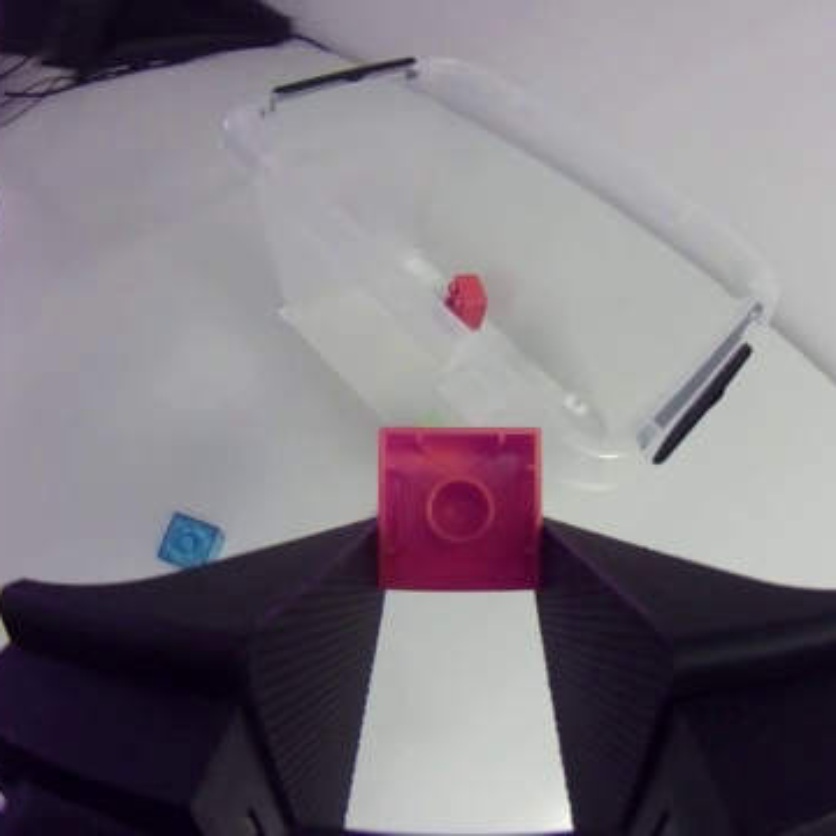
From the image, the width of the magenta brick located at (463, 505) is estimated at 3.2 cm.
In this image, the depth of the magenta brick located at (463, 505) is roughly 10.2 cm.
